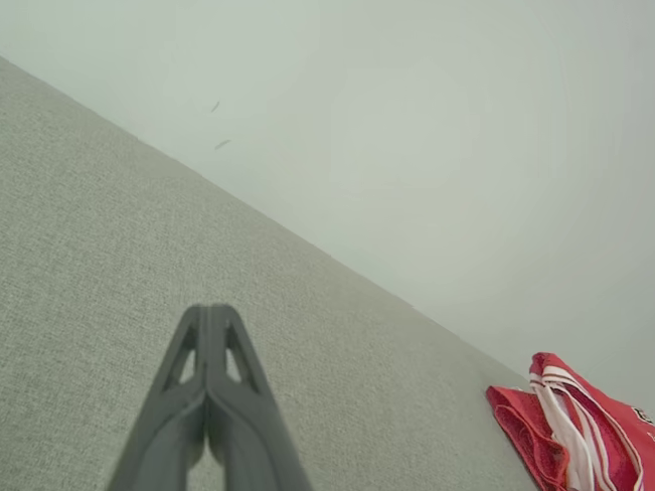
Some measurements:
The camera sees the surface at [335, 454] at a depth of 28.7 cm.
The range from the camera to the surface at [62, 190] is 28.8 cm.
The surface at [336, 226] appears at a camera distance of 69.2 cm.
Weighing the surface at [599, 373] against the surface at [358, 178] for camera distance, the nearer is the surface at [358, 178].
The surface at [535, 215] sits 75.5 cm from the camera.
Measured from the camera, the surface at [556, 129] is 69.8 cm away.
